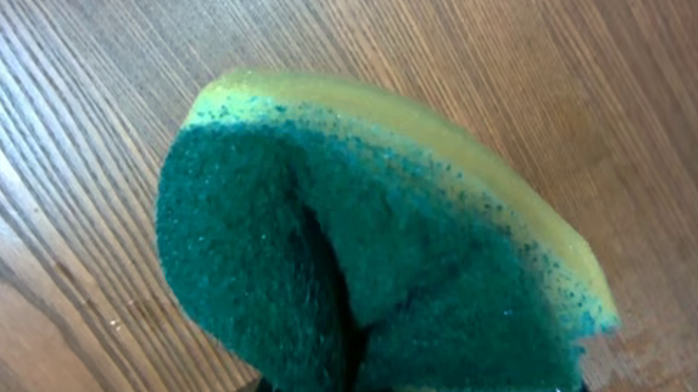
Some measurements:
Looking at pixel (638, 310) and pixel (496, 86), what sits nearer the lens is pixel (496, 86).
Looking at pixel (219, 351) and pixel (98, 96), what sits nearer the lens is pixel (98, 96).
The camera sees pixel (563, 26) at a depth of 0.256 m.
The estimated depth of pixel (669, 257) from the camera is 0.294 m.
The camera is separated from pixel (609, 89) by 0.267 m.
